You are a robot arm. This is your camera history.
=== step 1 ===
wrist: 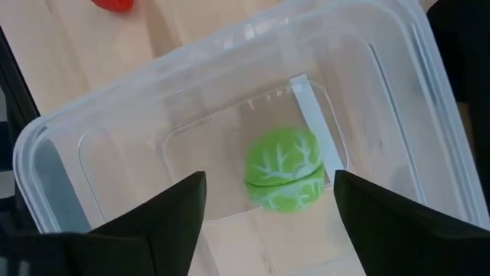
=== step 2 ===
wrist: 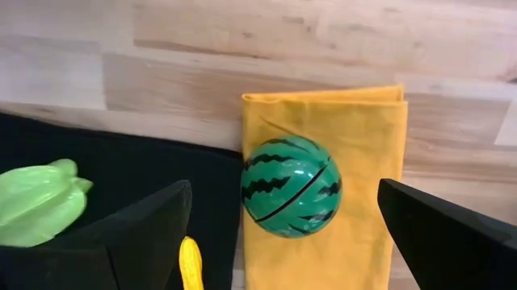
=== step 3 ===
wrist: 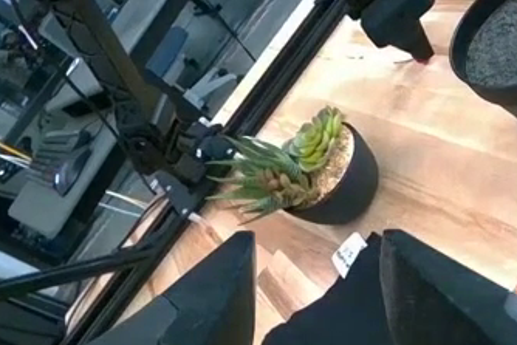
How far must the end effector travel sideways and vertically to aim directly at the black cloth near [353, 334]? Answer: right 46 mm; down 197 mm
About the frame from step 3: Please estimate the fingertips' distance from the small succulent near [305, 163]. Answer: 353 mm
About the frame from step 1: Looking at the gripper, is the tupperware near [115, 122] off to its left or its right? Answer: left
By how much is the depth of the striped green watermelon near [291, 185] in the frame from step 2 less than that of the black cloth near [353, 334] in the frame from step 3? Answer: 242 mm
